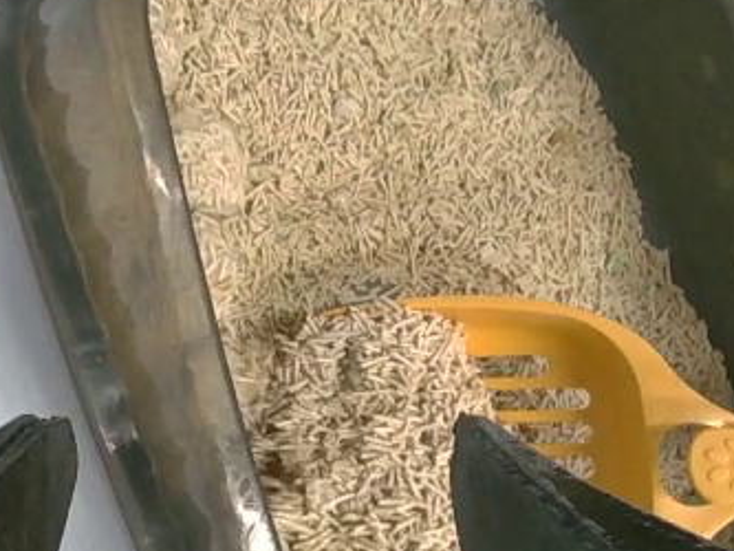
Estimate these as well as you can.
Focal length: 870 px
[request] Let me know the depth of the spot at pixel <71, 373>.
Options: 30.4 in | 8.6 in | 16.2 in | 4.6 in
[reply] 8.6 in
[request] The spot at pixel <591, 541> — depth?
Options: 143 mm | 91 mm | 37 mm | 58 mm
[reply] 91 mm
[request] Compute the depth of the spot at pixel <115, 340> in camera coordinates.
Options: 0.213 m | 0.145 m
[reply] 0.213 m
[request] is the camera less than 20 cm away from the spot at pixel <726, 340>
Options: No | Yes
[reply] No
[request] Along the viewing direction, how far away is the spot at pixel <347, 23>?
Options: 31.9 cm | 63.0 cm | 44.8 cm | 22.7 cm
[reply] 31.9 cm
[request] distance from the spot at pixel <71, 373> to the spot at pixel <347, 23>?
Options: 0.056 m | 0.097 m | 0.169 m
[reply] 0.169 m
